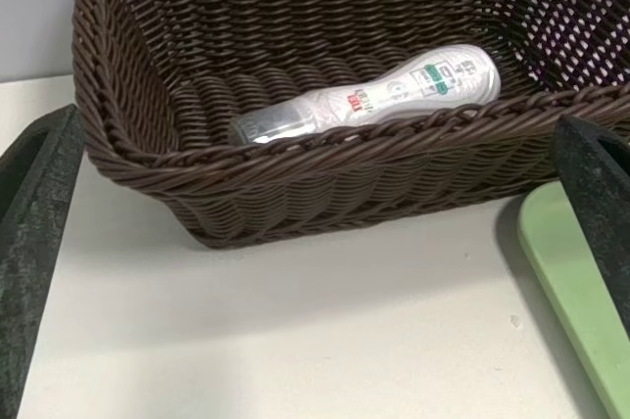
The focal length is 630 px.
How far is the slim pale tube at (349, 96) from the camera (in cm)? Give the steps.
Physical span ≈ 14.9 cm
Edges: (235, 119), (498, 68)
Span in pixels = √((498 - 235)² + (119 - 68)²) = 268 px
Distance = focal length × physical span / span in pixels = 630 × 14.9 / 268 = 35.0 cm
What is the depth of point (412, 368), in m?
0.282
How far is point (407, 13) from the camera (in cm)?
42.0
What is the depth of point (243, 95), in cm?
40.2
